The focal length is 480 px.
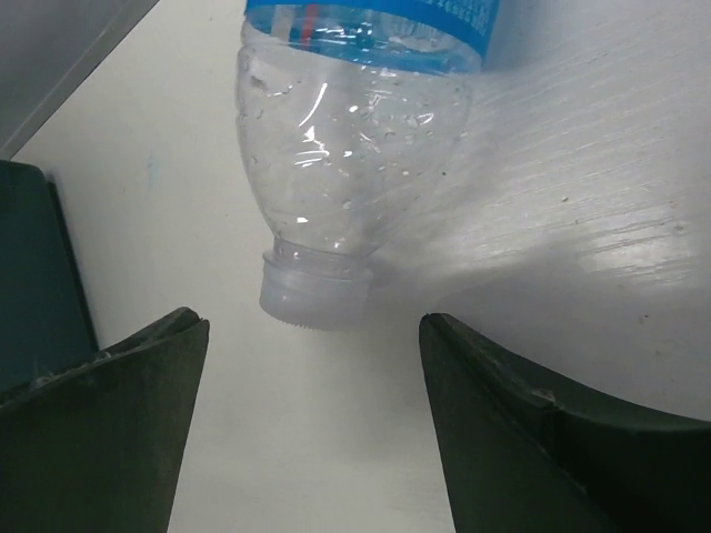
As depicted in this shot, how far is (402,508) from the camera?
164 mm

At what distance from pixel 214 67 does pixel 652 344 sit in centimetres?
19.5

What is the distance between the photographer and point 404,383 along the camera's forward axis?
0.162 metres

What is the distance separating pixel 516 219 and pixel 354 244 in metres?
0.049

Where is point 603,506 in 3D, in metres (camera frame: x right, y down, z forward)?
(0.030, 0.029, 0.060)

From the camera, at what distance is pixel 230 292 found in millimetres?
210

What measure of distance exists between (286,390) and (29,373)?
0.520 ft

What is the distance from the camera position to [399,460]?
0.164 m

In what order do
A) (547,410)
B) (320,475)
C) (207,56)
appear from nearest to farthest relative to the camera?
1. (547,410)
2. (320,475)
3. (207,56)

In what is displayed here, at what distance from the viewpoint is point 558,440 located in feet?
0.218

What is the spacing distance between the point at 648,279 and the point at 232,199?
6.10 inches

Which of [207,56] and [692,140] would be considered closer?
[692,140]

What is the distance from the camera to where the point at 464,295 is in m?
0.148

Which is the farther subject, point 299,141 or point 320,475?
point 320,475

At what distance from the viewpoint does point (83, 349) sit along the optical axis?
276 millimetres

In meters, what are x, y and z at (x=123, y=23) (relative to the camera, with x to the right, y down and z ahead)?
(-0.133, -0.139, 0.263)

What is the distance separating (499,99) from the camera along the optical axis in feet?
0.459
